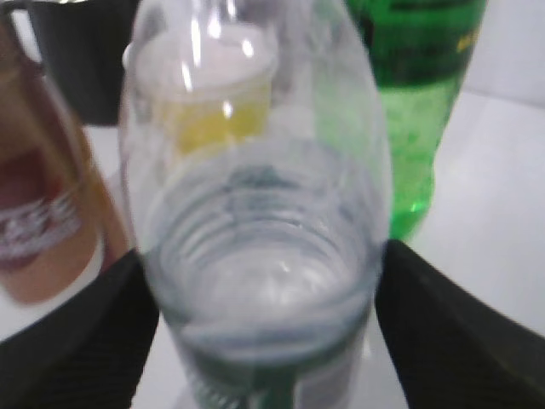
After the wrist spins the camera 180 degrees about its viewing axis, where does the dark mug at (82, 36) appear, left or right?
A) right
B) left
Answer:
A)
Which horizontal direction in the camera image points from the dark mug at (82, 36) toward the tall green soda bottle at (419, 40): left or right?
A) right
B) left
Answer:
A)
